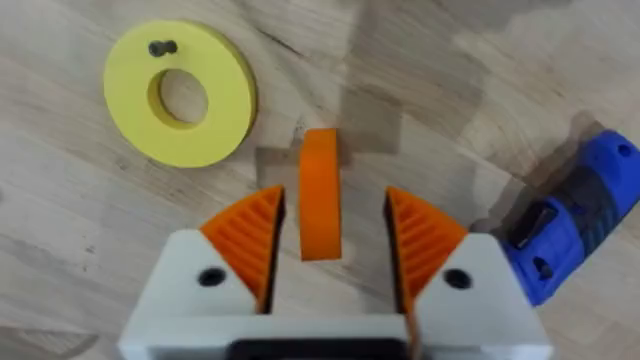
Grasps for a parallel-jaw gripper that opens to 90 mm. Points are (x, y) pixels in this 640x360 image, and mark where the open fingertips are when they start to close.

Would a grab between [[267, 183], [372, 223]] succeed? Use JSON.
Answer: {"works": true}

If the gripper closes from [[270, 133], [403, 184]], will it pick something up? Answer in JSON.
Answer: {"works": false, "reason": "slips"}

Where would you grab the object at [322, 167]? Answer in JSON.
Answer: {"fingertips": [[280, 197], [359, 192]]}

